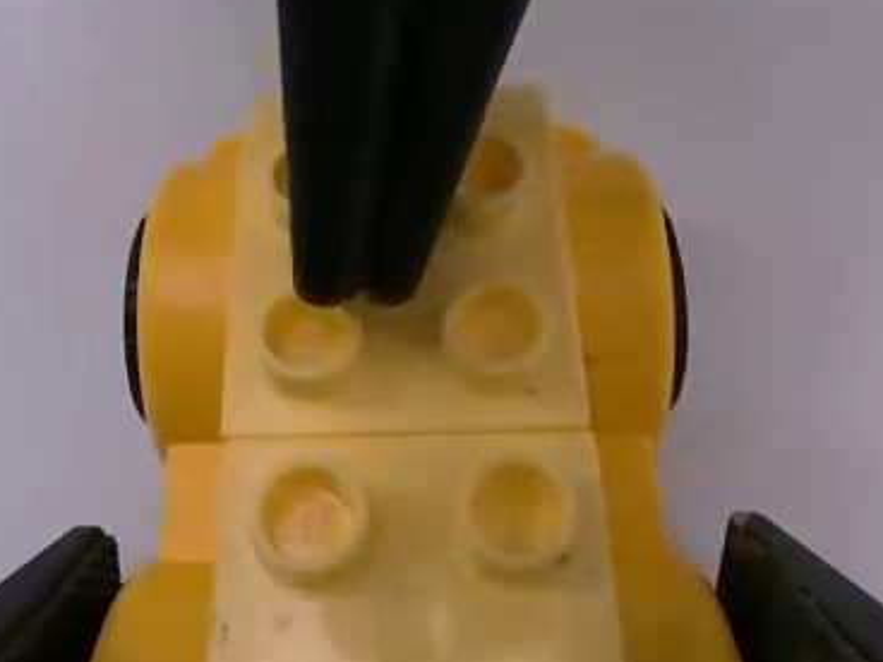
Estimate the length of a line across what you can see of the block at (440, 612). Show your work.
Physical size ≈ 3.1 cm
Edge pixels: (212, 615), (615, 611)
Apparent size = √((615 − 212)² + (615 − 611)²) = 403 px
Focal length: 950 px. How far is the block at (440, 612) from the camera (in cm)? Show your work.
Depth = focal length × physical size / apparent size = 950 × 3.1 / 403 = 7.3 cm
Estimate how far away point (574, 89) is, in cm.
15.1
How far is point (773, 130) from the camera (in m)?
0.147
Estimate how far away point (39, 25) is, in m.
0.160
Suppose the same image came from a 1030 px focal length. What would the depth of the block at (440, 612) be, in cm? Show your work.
Depth = focal length × physical size / apparent size = 1030 × 3.1 / 403 = 7.9 cm
